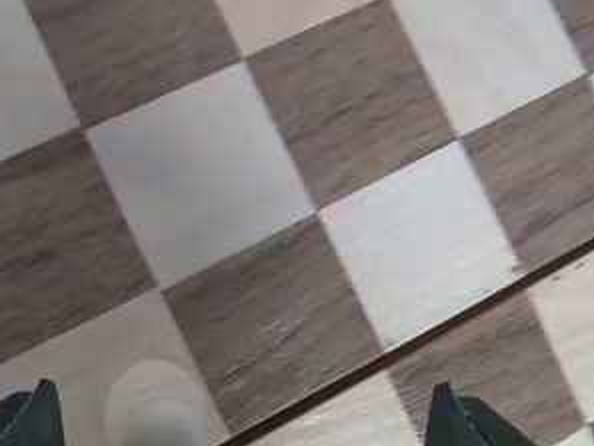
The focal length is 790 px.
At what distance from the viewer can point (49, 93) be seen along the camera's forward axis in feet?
0.420

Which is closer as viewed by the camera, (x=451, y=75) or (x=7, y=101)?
(x=7, y=101)

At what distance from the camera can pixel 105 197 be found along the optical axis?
0.130 meters

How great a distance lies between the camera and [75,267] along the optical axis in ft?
0.420

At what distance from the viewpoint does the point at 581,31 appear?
0.155m

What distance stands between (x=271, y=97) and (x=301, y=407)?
0.177ft

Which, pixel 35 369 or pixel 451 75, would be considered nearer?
pixel 35 369

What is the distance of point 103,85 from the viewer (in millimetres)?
130

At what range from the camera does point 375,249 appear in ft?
0.465

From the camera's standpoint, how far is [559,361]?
15.0cm

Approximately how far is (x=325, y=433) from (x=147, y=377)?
0.032 m

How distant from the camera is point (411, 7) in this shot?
146mm

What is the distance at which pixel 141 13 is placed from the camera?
0.435 feet

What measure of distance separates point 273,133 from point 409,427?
0.187 feet

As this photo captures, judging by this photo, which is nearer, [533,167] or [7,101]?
[7,101]

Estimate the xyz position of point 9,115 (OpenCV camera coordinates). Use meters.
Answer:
(-0.048, -0.018, 0.126)

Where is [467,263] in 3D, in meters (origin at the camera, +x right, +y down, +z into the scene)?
(0.031, 0.007, 0.146)

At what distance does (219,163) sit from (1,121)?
3.7 centimetres

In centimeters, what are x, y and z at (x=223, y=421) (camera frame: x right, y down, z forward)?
(-1.3, 3.3, 13.3)

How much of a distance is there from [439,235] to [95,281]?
62mm

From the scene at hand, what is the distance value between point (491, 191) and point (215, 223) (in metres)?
0.052
